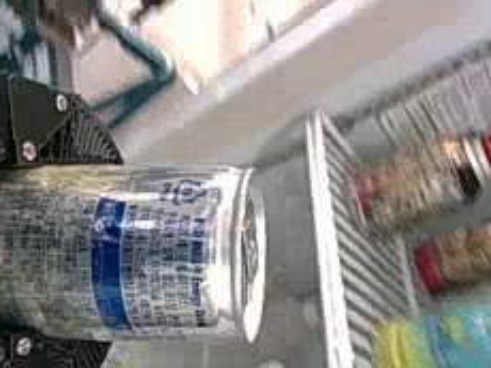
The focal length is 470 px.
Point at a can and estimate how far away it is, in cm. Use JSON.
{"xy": [82, 253], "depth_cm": 12.0}
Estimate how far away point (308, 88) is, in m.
0.407
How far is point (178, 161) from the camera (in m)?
0.478
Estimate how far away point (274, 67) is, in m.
0.390
